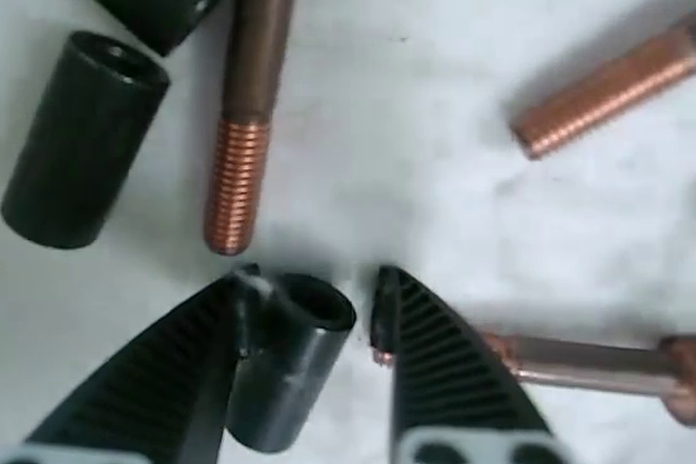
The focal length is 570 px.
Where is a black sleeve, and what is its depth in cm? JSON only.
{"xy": [289, 366], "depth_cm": 11.8}
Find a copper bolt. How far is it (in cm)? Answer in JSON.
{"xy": [260, 73], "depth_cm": 10.2}
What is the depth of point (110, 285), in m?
0.134
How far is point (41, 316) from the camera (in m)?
0.138
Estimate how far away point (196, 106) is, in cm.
11.4
